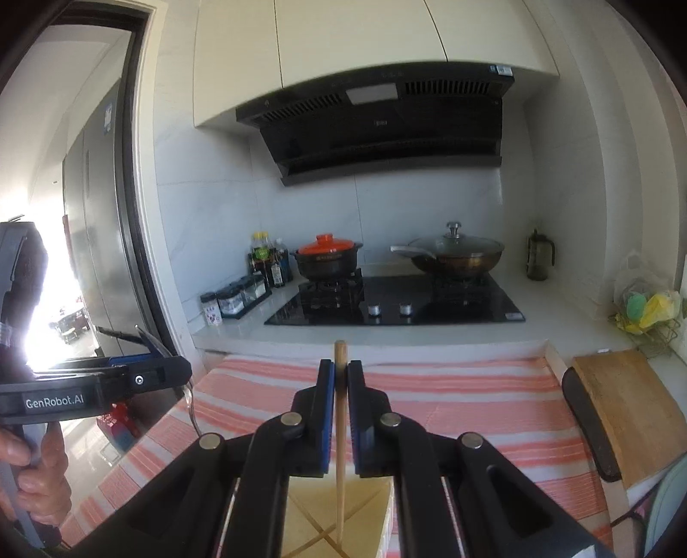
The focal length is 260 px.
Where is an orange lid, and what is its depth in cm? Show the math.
Pixel: (327, 245)
Edge pixels: (307, 244), (352, 241)
Size in pixels = √((352 − 307)² + (244 − 241)²) = 45 px
Actual size ≈ 15.4 cm
Depth = focal length × actual size ÷ size in pixels = 260 × 15.4 ÷ 45 = 89.0 cm
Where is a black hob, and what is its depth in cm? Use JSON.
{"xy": [404, 308], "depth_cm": 70.4}
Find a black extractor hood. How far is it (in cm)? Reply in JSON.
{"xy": [416, 113], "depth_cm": 70.5}
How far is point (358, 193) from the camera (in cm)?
104.3
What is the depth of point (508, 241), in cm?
92.3
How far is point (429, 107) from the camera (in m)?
0.68
